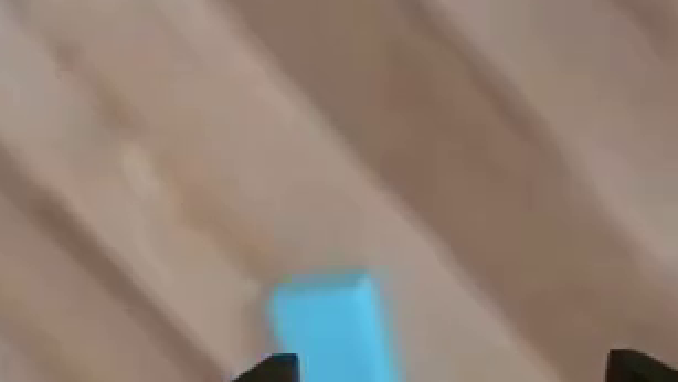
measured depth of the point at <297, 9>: 197 millimeters
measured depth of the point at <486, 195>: 193 millimeters
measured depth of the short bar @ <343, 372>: 217 millimeters
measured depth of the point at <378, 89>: 195 millimeters
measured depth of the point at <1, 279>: 264 millimeters
